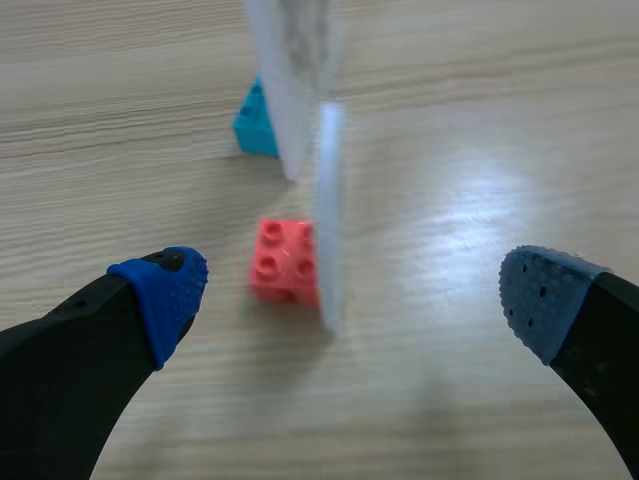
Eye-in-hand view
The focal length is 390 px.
Query: Along the viewing direction, how far away is the blue brick at (x=257, y=126)? Roughly is fine. Use a full sentence.
Result: Measured from the camera, the blue brick at (x=257, y=126) is 0.21 meters away.
Query: Find the depth of point (x=408, y=231). Roughly is fine. Use a full sentence.
Result: Looking through the camera, point (x=408, y=231) is about 0.20 meters away.
Query: In this picture, how far from the camera is the red brick at (x=285, y=263)? Roughly is fine. Use a full sentence.
Result: Looking through the camera, the red brick at (x=285, y=263) is about 0.17 meters away.
Query: From the camera, how far is point (x=156, y=337)? Roughly is fine. Use a full sentence.
Result: Point (x=156, y=337) is at a depth of 0.09 meters.
Query: distance from camera to point (x=189, y=76)? Roughly is fine. Use a full sentence.
Result: The picture puts point (x=189, y=76) at a depth of 0.26 meters.
